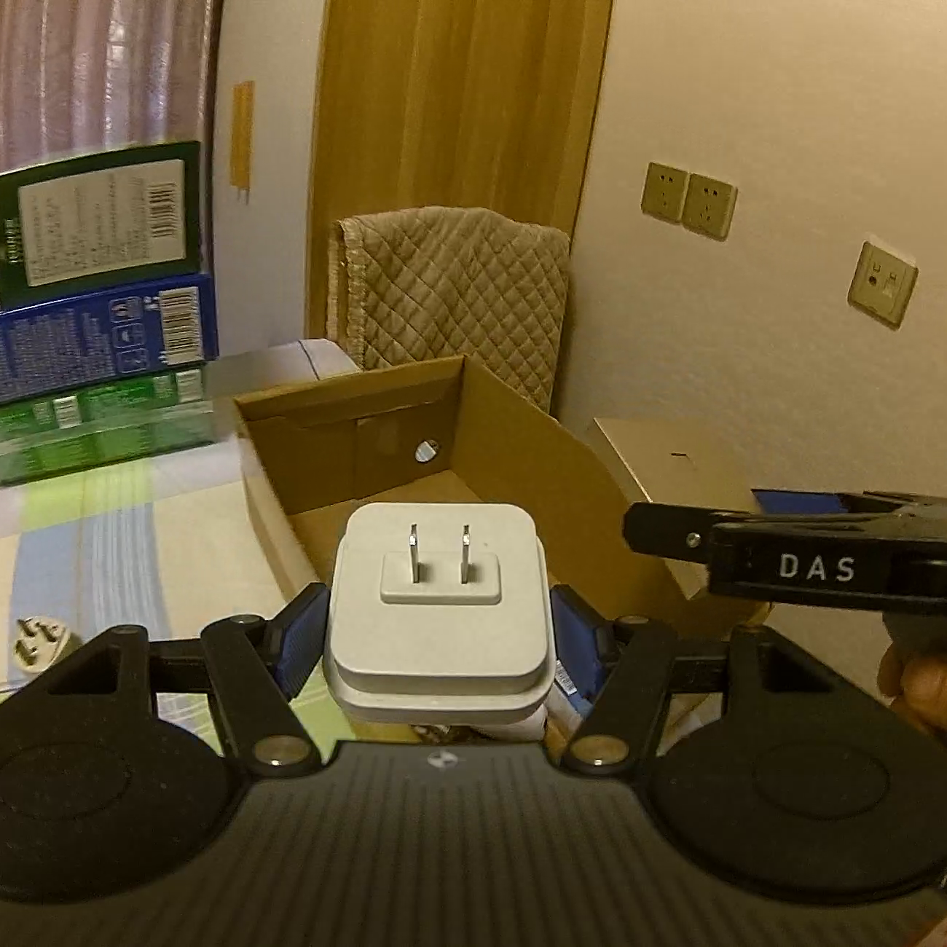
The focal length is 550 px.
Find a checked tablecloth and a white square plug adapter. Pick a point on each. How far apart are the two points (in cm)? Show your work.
Checked tablecloth: pixel (91, 540), depth ≈ 41.3 cm
White square plug adapter: pixel (437, 620), depth ≈ 12.8 cm
Offset in the image plane ≈ 31.7 cm
Depth offset = 41.3 − 12.8 = 28.5 cm
Straight-line distance = √(offset in the image plane² + depth offset²) = √(31.7² + 28.5²) = 42.6 cm
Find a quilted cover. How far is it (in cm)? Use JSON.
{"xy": [455, 292], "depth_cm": 79.2}
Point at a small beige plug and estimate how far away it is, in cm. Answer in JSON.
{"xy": [36, 642], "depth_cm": 29.9}
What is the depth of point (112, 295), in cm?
40.5
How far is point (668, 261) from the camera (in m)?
0.784
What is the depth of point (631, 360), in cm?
90.6
